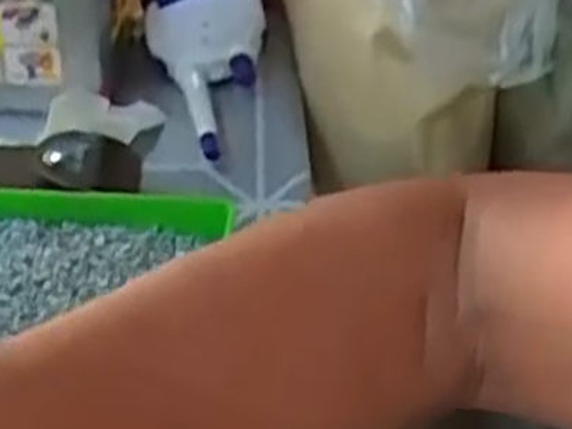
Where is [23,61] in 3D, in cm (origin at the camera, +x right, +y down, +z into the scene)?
(-13.3, -7.8, 55.5)

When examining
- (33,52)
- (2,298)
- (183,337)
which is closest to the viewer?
(183,337)

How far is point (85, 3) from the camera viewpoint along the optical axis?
20.99 inches

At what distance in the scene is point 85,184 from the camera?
491mm

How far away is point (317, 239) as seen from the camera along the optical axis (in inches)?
12.70

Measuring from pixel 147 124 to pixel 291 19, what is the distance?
113 mm

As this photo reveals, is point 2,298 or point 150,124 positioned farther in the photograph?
point 150,124

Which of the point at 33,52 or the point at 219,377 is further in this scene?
the point at 33,52

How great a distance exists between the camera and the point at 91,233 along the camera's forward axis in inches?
19.02

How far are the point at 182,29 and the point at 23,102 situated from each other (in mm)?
92

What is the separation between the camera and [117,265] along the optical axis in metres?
0.478

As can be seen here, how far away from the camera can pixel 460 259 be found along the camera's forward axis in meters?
0.332

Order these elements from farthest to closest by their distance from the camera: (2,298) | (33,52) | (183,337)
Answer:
(33,52) > (2,298) > (183,337)

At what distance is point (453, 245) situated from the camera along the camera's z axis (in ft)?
1.094

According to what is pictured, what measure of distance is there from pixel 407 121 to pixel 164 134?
128 millimetres

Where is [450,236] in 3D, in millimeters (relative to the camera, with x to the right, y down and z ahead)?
(49, 7, 335)

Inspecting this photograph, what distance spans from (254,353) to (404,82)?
267 millimetres

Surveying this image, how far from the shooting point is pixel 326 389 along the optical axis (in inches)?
13.22

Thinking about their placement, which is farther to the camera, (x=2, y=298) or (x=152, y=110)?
(x=152, y=110)

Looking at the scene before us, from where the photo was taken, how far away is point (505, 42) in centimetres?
49.4

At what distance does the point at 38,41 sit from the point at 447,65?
0.659 feet

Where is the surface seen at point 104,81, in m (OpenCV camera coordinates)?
(-0.093, -0.069, 0.563)

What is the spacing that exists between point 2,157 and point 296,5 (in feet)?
0.632
